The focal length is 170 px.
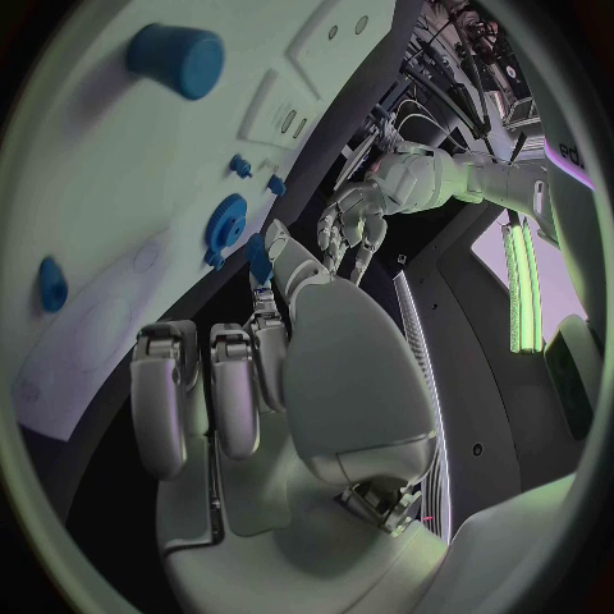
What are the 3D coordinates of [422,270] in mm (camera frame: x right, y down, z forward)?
(1936, -473, 2332)

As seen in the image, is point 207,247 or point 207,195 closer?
point 207,195

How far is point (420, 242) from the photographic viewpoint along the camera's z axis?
247.4 cm

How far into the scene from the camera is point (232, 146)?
11.4 centimetres

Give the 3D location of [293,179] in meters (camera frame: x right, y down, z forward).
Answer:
(-0.017, -0.211, 0.318)

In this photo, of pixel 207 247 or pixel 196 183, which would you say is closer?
pixel 196 183

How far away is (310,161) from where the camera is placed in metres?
0.324

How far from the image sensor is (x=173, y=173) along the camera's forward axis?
0.079 m

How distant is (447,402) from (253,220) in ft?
6.185

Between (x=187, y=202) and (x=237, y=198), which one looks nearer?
(x=187, y=202)

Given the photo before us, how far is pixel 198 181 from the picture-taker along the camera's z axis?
0.107 meters

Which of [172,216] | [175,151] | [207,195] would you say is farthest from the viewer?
[207,195]

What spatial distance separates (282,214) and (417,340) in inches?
78.70

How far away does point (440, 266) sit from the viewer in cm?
196.5

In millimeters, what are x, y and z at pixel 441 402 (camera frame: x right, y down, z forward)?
(1333, 723, 1220)

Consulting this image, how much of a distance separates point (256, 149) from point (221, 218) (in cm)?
6.7

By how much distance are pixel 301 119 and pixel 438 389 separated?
6.482 feet

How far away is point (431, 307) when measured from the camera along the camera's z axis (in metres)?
1.890

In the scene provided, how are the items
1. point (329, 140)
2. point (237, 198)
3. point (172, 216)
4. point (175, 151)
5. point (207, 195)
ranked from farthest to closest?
point (329, 140) > point (237, 198) > point (207, 195) > point (172, 216) > point (175, 151)

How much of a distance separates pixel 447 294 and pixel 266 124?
2440mm

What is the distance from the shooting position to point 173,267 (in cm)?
14.2

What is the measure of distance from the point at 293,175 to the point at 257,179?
141mm

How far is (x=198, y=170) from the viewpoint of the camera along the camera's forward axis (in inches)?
3.92
